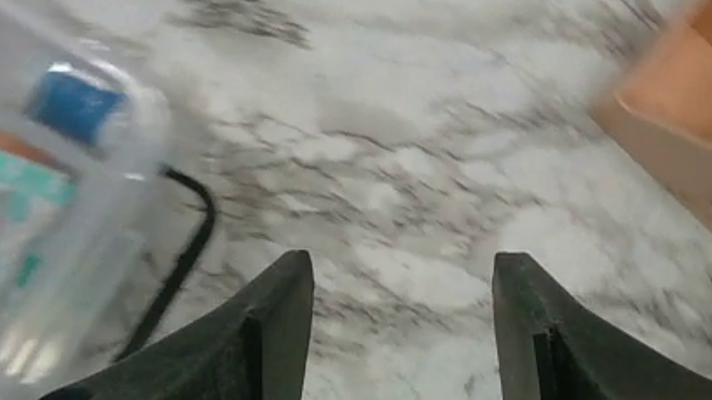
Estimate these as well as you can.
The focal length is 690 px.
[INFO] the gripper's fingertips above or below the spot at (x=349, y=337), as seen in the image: above
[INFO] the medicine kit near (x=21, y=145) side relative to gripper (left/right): left
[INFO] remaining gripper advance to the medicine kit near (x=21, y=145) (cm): 7.8
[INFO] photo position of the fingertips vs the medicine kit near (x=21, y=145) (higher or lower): lower
